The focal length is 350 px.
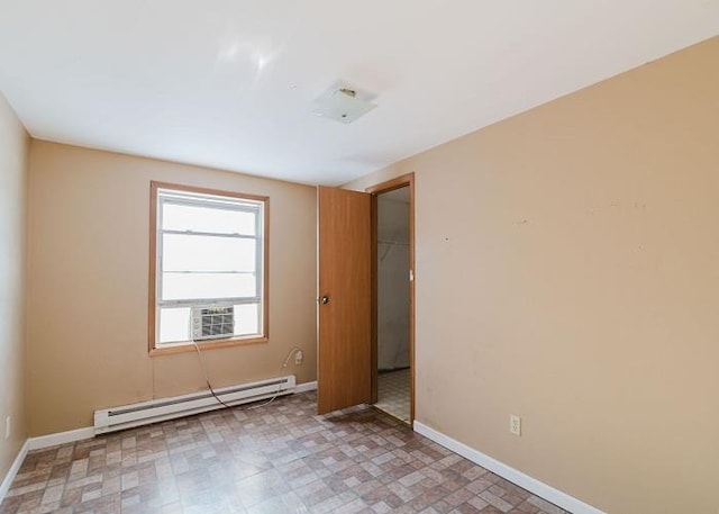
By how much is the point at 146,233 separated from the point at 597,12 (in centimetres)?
335

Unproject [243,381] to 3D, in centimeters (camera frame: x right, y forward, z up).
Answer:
(-116, 346, -125)

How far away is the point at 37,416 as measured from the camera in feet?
8.48

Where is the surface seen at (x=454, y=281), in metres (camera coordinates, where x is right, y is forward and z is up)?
(0.71, 2.58, -0.18)

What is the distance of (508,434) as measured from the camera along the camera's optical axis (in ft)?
7.18

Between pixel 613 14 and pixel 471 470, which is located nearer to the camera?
pixel 613 14

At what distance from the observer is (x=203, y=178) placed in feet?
10.9

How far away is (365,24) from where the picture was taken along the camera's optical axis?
4.62ft

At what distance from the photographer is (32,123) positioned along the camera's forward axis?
7.68 feet

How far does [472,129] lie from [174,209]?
107 inches

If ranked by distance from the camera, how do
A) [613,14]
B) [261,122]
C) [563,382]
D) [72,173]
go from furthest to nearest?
[72,173] > [261,122] > [563,382] > [613,14]

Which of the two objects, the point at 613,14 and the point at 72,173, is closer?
the point at 613,14

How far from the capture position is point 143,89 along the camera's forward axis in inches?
75.4

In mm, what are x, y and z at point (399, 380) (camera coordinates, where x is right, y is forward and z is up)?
(489, 4242, -1516)

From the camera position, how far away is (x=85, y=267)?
9.14ft

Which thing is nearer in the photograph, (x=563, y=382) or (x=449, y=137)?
(x=563, y=382)

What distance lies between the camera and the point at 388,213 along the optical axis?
454cm

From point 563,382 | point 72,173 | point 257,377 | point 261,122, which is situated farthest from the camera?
point 257,377

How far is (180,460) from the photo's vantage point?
7.84ft

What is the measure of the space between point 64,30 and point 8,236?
141 cm

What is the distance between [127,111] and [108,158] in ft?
3.16

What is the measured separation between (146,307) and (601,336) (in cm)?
335

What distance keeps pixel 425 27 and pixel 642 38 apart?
94 centimetres
